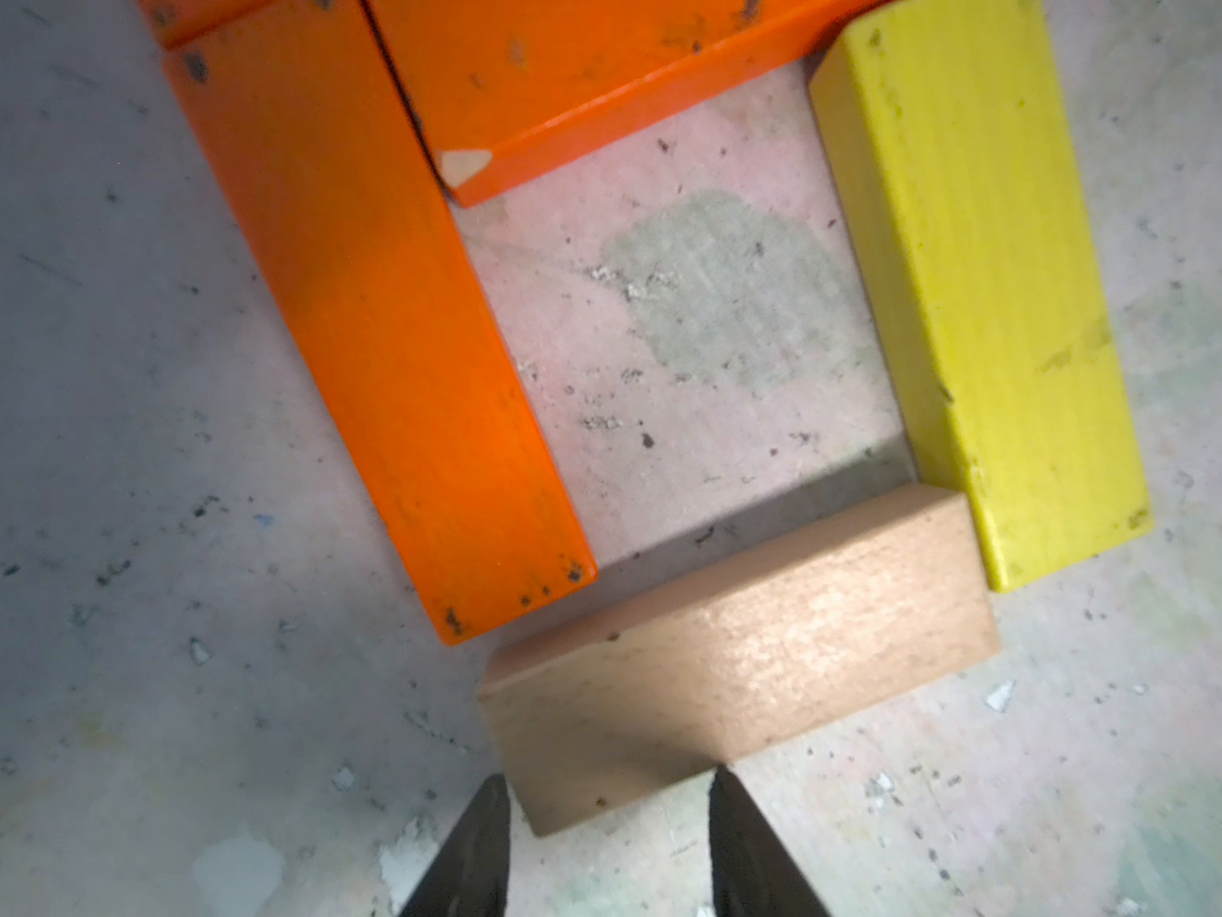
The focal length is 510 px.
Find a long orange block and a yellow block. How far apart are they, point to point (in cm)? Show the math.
Long orange block: at (282, 84), depth ≈ 7.1 cm
Yellow block: at (939, 103), depth ≈ 7.7 cm
Difference across the image ≈ 9.5 cm
Depth difference = 7.7 - 7.1 = 0.6 cm
Straight-line distance = √(difference across the image² + depth difference²) = √(9.5² + 0.6²) = 9.5 cm
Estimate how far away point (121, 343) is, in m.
0.086
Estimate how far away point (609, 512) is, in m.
0.095
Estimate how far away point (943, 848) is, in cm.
11.1
